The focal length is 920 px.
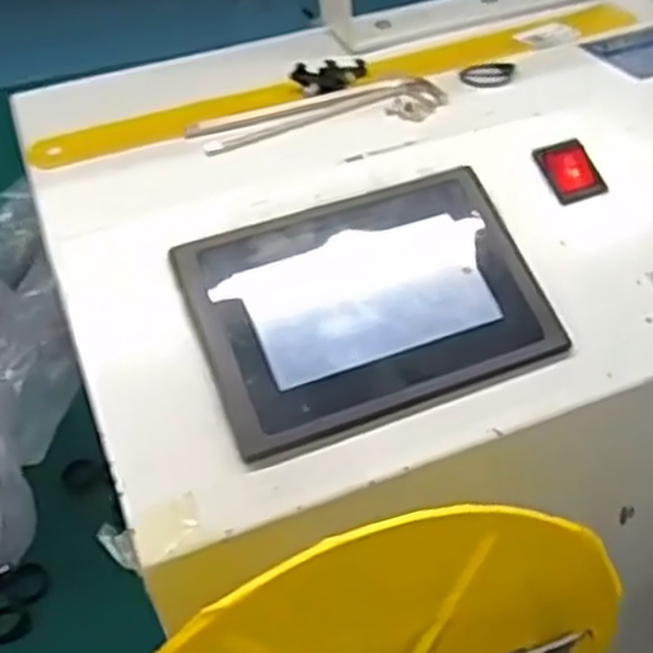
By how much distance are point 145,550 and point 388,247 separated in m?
0.154

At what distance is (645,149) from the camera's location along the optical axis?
1.371ft

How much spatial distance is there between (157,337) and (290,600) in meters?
0.123

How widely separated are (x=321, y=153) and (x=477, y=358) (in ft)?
0.402

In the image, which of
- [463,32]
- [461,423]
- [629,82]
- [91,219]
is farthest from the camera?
[463,32]

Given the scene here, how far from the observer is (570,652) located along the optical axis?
361 mm

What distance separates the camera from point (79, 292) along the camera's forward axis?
372 mm

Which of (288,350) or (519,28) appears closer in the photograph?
(288,350)

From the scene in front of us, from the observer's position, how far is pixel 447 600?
314 mm

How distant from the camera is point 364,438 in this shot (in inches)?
13.73

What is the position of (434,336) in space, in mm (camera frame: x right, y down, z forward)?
(43, 4, 363)

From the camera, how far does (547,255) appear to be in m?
0.392

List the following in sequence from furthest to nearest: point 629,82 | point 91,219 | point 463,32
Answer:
point 463,32 → point 629,82 → point 91,219

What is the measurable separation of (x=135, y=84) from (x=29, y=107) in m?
0.057

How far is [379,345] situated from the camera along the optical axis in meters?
0.361

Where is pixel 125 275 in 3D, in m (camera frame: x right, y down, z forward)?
(-0.081, -0.021, 0.376)

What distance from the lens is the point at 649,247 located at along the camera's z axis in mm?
396

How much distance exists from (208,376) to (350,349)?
56mm

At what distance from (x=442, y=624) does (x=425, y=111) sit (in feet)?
0.787

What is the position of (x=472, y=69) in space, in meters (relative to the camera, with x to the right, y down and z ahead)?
(0.076, -0.133, 0.467)

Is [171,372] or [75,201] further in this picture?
[75,201]

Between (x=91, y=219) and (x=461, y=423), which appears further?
(x=91, y=219)

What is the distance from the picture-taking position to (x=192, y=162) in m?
0.421
